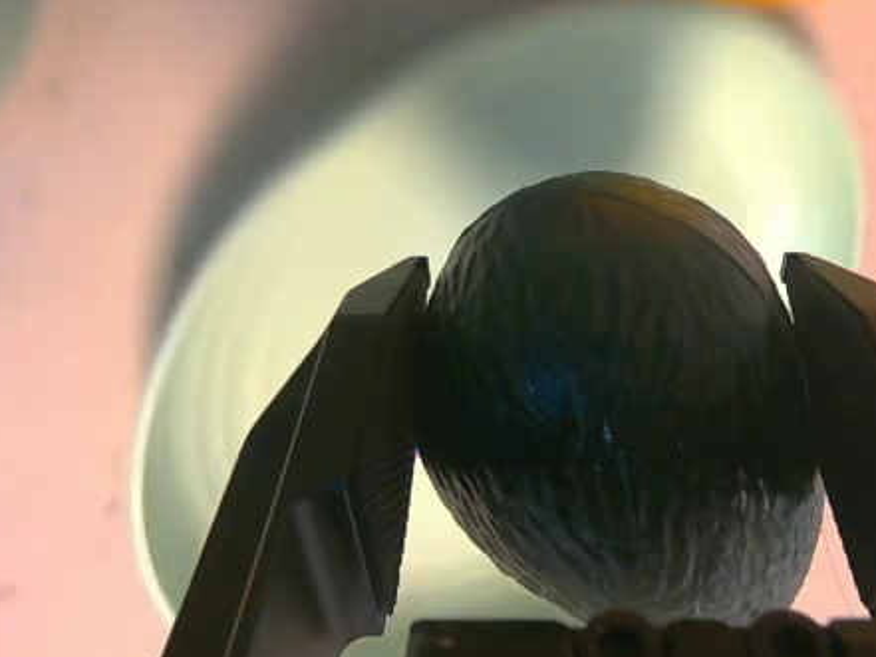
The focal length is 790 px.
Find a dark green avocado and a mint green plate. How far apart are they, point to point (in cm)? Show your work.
Dark green avocado: at (610, 395), depth ~ 9.2 cm
Mint green plate: at (316, 278), depth ~ 17.0 cm
Difference across the image ~ 5.8 cm
Depth difference = 17.0 - 9.2 = 7.8 cm
Straight-line distance = sqrt(difference across the image**2 + depth difference**2) = sqrt(5.8**2 + 7.8**2) = 9.7 cm
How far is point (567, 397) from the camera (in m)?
0.09
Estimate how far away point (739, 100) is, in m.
0.20
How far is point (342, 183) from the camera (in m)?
0.16
